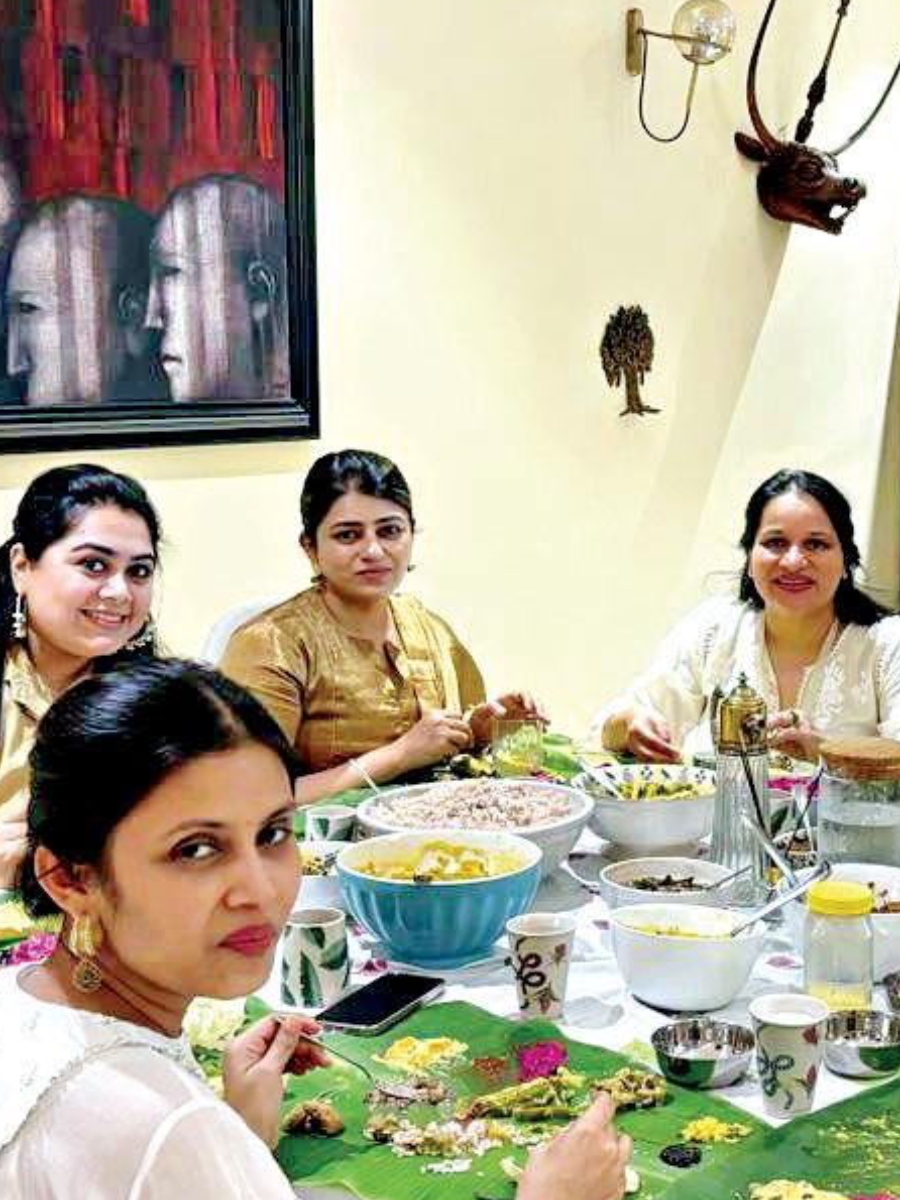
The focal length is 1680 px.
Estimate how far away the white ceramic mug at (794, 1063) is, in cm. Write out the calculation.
Opposite edges: (786, 992), (803, 1114)
True size ≈ 11.6 cm
Size in pixels = √((803 - 786)² + (1114 - 992)²) = 123 px
Depth = focal length · true size / size in pixels = 1680 · 11.6 / 123 = 158.4 cm
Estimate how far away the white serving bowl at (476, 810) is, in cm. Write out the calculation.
Opposite edges: (372, 794), (580, 838)
True size ≈ 29.2 cm
Size in pixels = √((580 - 372)² + (838 - 794)²) = 213 px
Depth = focal length · true size / size in pixels = 1680 · 29.2 / 213 = 230.3 cm
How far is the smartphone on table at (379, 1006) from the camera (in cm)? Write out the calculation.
Opposite edges: (326, 1030), (434, 975)
True size ≈ 13.2 cm
Size in pixels = √((434 - 326)² + (1030 - 975)²) = 121 px
Depth = focal length · true size / size in pixels = 1680 · 13.2 / 121 = 183.3 cm
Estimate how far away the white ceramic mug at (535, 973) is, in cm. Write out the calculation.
Opposite edges: (544, 912), (529, 1018)
True size ≈ 11.5 cm
Size in pixels = √((544 - 529)² + (1018 - 912)²) = 107 px
Depth = focal length · true size / size in pixels = 1680 · 11.5 / 107 = 180.6 cm
